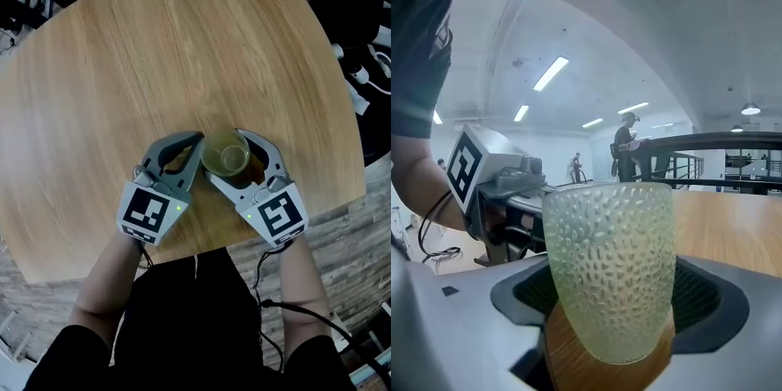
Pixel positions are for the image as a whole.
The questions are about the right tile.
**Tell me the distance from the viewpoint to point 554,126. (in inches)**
approximately 235.7 in

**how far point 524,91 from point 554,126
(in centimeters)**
approximately 250.9 cm

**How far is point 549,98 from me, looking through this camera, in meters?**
approximately 4.038 m

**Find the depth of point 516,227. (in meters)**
approximately 0.123 m

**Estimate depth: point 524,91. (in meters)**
approximately 3.528 m

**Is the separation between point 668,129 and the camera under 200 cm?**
no

